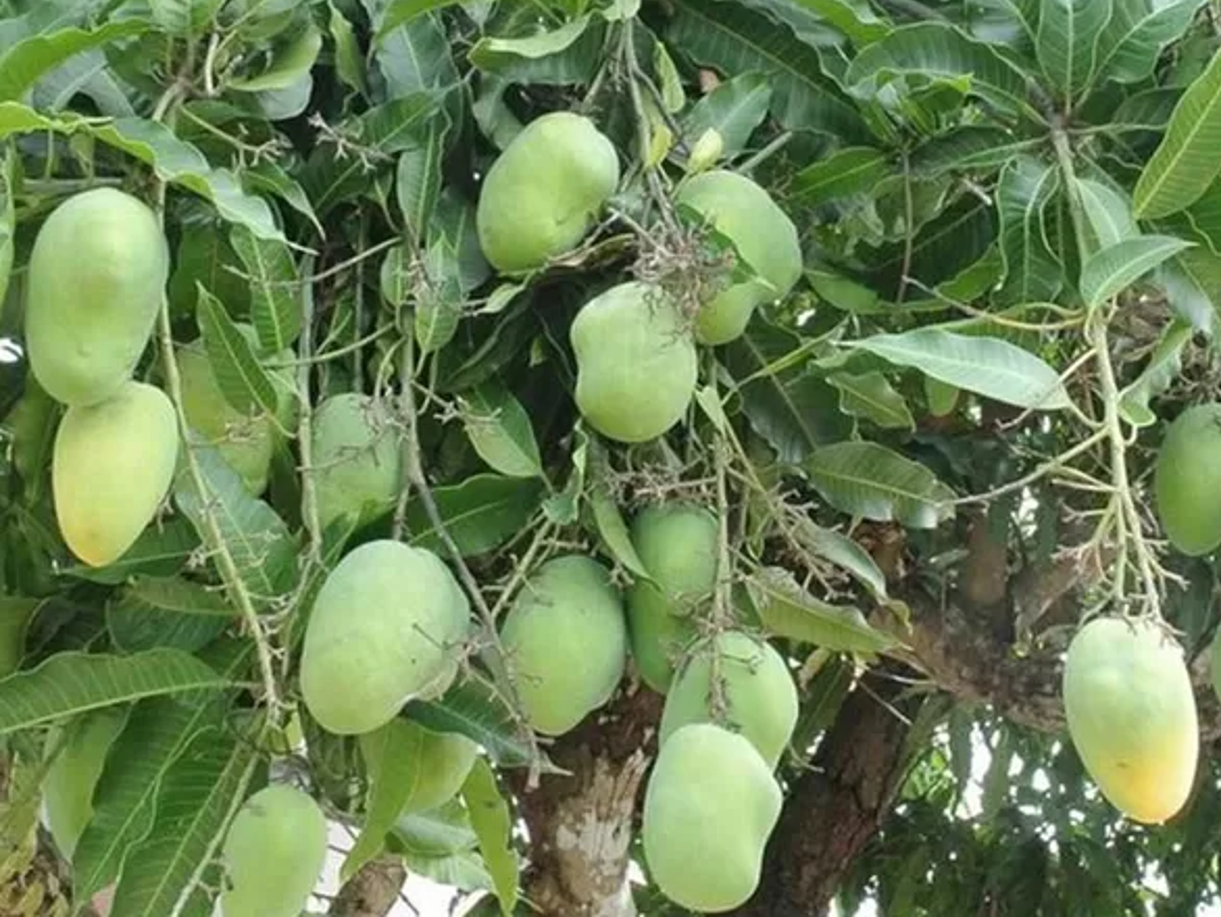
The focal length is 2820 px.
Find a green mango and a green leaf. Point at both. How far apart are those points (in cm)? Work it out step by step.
Green mango: at (92, 294), depth ≈ 154.4 cm
Green leaf: at (974, 365), depth ≈ 162.4 cm
Difference across the image ≈ 48.9 cm
Depth difference = 162.4 - 154.4 = 8.0 cm
Total distance = sqrt(difference across the image^2 + depth difference^2) = sqrt(48.9^2 + 8.0^2) = 49.6 cm
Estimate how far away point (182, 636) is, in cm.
169.6
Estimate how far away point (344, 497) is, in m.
1.682
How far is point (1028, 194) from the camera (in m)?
1.748
